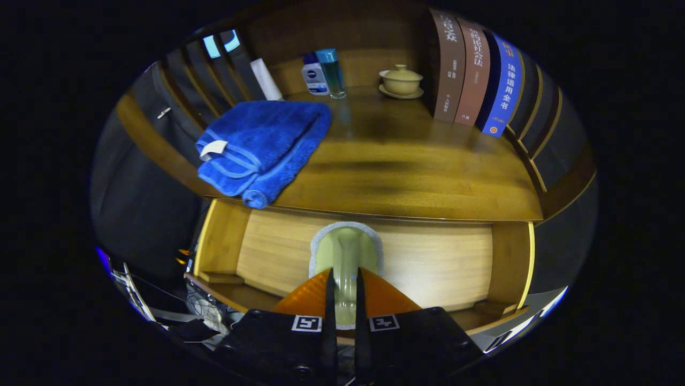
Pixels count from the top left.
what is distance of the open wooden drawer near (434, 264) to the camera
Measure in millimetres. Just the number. 222
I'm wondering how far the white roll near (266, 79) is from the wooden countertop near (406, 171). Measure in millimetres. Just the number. 367
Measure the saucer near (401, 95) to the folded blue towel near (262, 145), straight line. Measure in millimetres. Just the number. 273
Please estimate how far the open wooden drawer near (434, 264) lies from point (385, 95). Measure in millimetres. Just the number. 376
